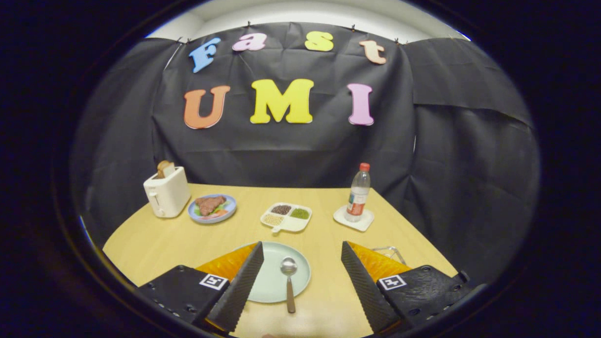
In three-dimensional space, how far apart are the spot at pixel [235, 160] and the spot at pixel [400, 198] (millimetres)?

Close to 1130 mm.

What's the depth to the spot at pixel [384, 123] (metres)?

The spot at pixel [384, 123] sits about 0.859 m away.

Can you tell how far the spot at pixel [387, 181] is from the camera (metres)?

That's 0.937 m.

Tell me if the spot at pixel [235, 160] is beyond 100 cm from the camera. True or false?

False.

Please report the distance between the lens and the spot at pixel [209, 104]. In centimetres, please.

It's about 74.1 cm away.

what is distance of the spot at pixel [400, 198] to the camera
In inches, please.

Estimated at 36.9 in.

